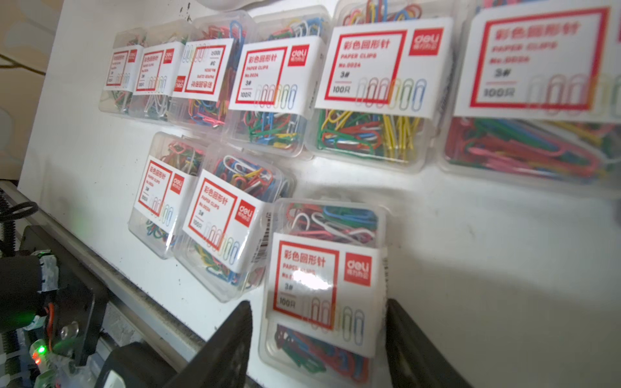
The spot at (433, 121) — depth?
around 0.081 meters
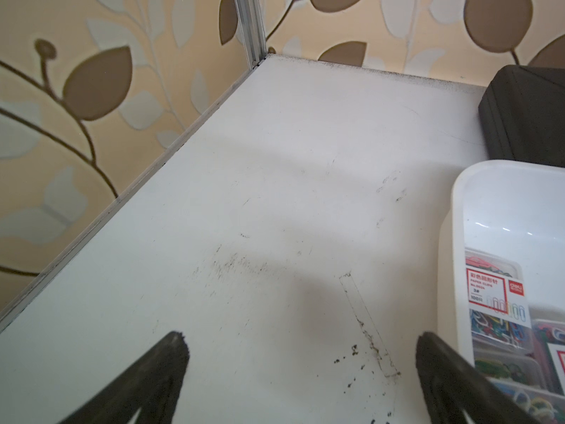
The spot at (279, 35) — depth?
around 0.506 meters
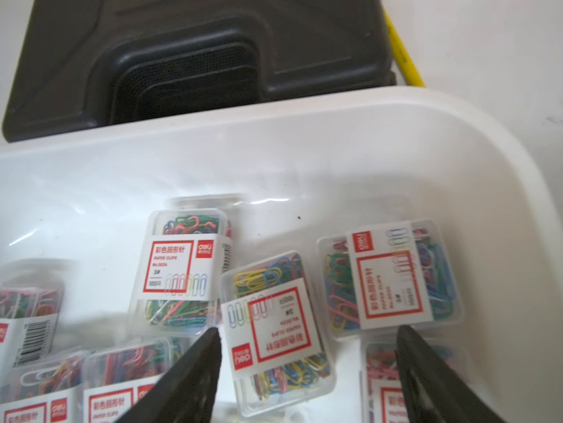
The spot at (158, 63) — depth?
around 0.149 meters
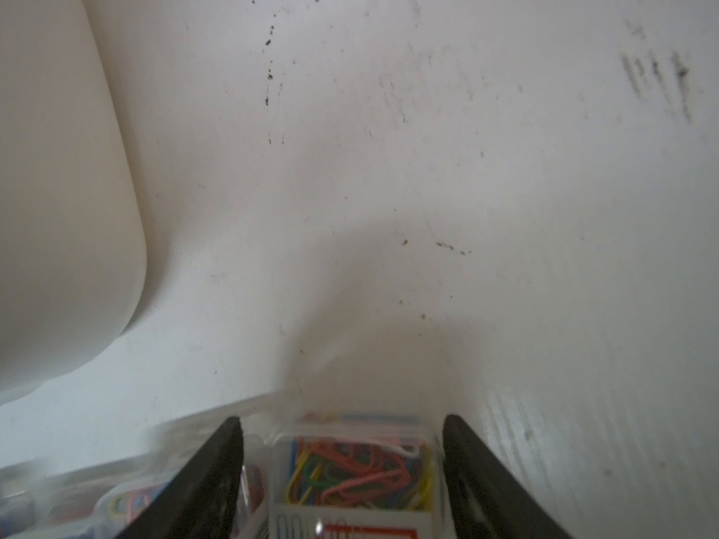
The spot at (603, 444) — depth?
around 0.101 meters
